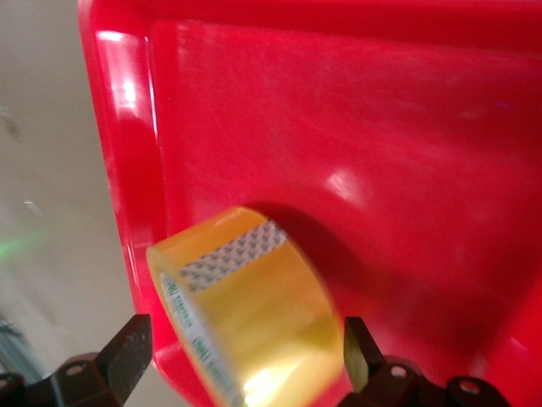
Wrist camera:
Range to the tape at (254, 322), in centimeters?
Around 13.4 cm
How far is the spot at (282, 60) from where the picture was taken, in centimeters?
Around 14.8 cm
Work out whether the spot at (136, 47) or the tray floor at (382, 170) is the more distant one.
The spot at (136, 47)
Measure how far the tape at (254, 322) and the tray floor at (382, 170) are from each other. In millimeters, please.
Around 84 mm
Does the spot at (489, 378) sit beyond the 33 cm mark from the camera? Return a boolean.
False
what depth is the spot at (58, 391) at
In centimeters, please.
Around 9.7 cm
